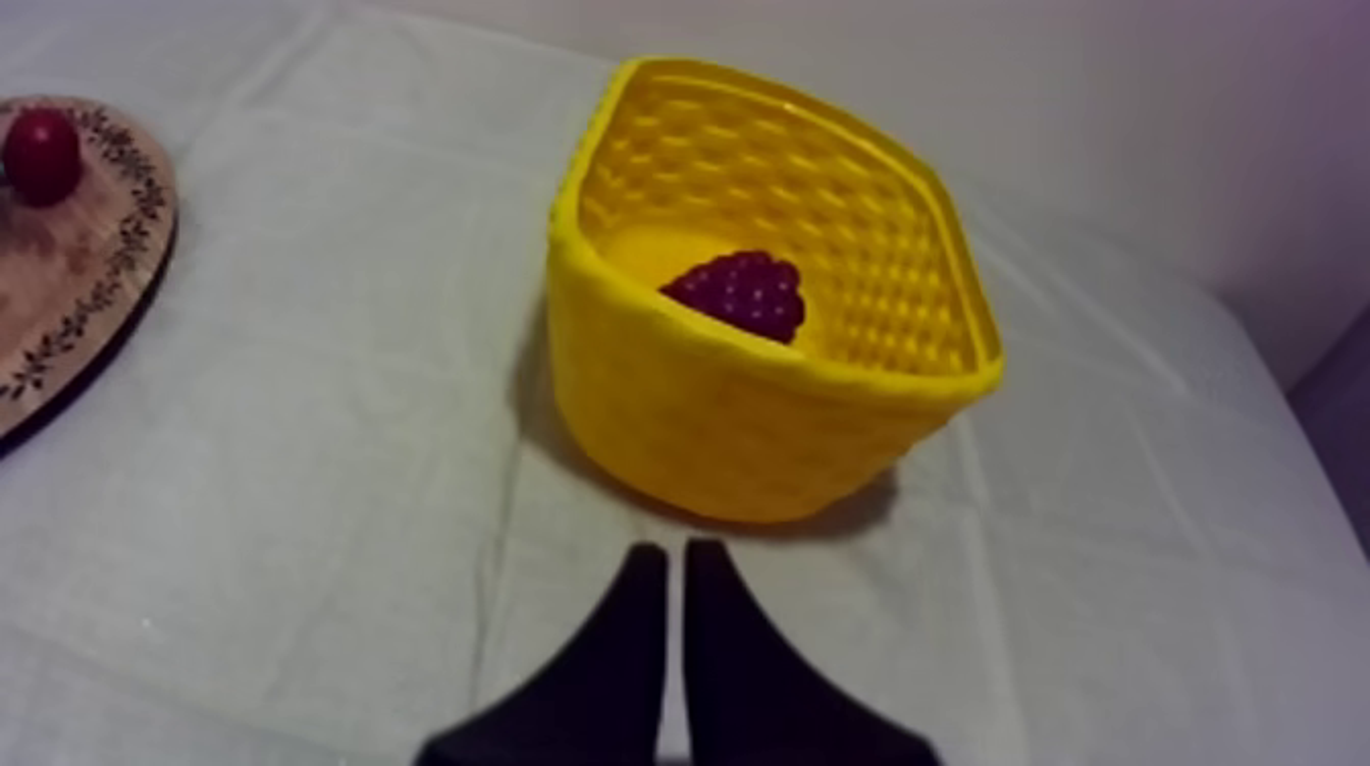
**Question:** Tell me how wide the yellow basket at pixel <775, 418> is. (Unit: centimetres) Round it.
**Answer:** about 16 centimetres

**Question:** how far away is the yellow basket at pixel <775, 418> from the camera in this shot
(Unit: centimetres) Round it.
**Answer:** about 26 centimetres

